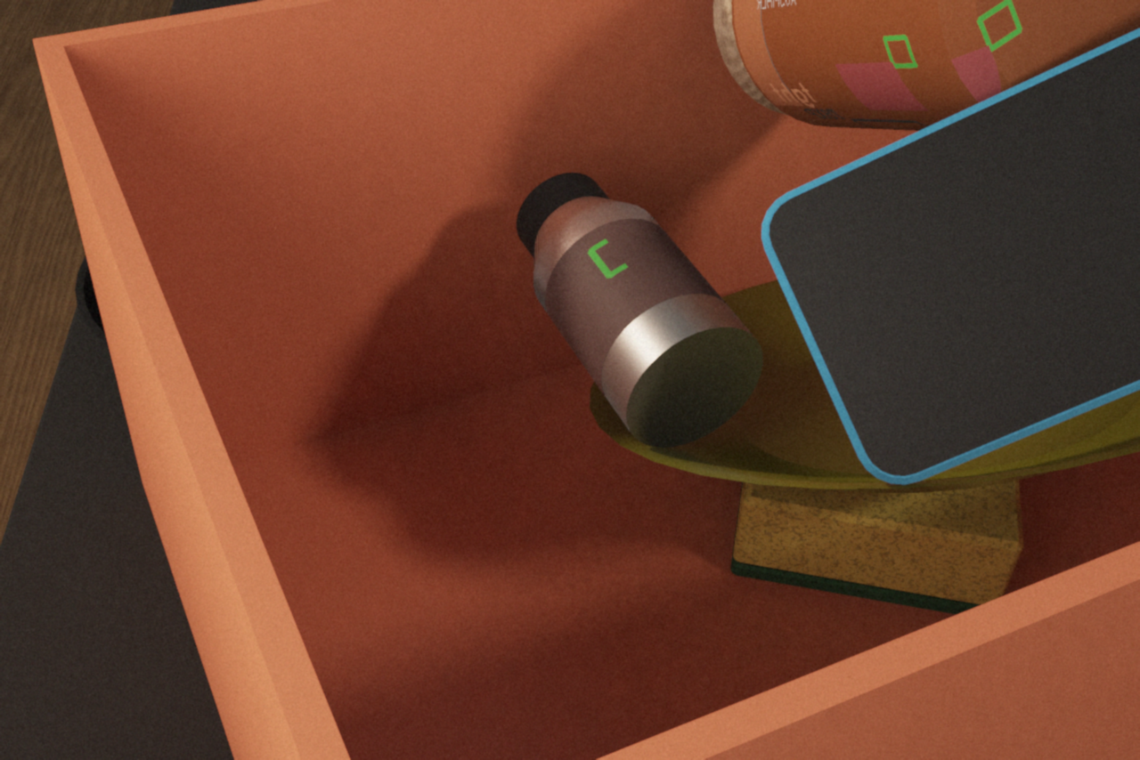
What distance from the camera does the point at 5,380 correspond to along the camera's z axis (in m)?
1.615

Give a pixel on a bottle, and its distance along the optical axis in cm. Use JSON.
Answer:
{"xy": [637, 312], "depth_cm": 36.1}

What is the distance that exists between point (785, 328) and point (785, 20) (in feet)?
0.434

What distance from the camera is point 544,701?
0.406 meters

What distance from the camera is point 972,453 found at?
0.309m

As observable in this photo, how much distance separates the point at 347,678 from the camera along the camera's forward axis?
409 mm

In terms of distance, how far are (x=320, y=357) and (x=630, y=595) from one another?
133mm

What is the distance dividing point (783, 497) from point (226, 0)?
1.540 ft

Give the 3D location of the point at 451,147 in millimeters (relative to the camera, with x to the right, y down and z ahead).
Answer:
(-38, -74, 427)

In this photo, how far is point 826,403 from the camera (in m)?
0.424

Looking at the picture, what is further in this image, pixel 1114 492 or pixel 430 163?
pixel 1114 492

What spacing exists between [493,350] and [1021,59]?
23.1 centimetres

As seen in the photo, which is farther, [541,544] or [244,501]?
[541,544]

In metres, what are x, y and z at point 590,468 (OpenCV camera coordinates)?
(0.007, 0.032, 0.478)

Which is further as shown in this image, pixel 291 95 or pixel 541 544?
pixel 541 544

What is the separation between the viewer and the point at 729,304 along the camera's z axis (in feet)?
1.614

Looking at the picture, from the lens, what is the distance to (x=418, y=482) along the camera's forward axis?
0.470m

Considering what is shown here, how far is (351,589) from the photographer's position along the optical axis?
0.434m
